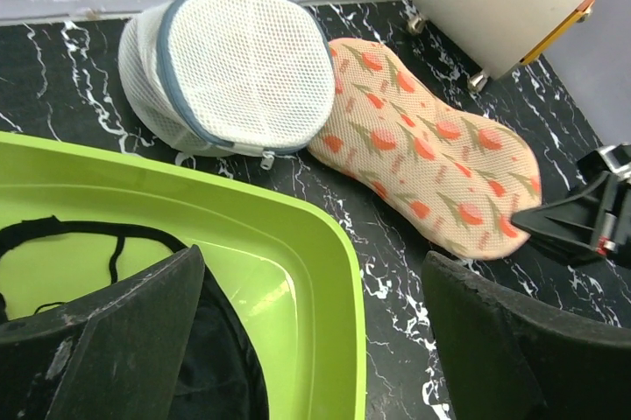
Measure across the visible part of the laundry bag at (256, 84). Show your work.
Actual span ≈ 19.1 cm
Edge pixels: (123, 84), (334, 84)
Span in pixels = 334 - 123 = 211 px
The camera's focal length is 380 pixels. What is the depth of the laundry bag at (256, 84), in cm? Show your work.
Distance = focal length · actual span / span in pixels = 380 · 19.1 / 211 = 34.4 cm
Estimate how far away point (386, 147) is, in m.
0.397
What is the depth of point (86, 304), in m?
0.091
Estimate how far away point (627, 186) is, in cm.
39.3
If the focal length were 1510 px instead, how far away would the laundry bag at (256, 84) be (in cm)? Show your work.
Distance = focal length · actual span / span in pixels = 1510 · 19.1 / 211 = 136.7 cm
